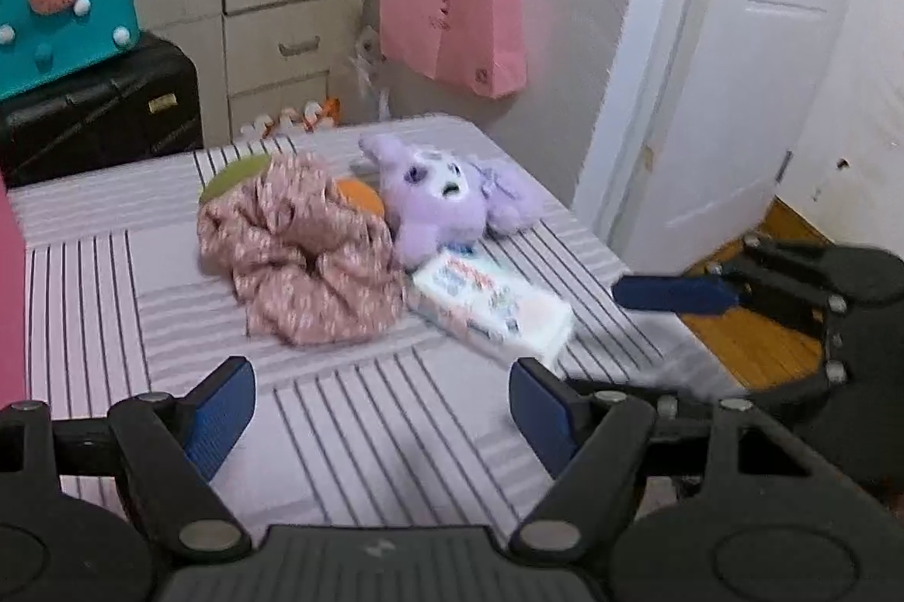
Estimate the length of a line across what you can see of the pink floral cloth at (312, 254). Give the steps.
True size ≈ 8.2 cm
Edge pixels: (238, 299), (377, 217)
Apparent size = √((377 − 238)² + (299 − 217)²) = 161 px
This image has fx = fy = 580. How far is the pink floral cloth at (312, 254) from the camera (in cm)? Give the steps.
Distance from the camera = focal length × true size / apparent size = 580 × 8.2 / 161 = 29.5 cm
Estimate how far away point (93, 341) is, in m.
0.264
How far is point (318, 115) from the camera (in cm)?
129.5
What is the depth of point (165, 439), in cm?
8.4
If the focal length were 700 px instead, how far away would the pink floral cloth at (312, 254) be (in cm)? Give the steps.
Distance from the camera = focal length × true size / apparent size = 700 × 8.2 / 161 = 35.7 cm
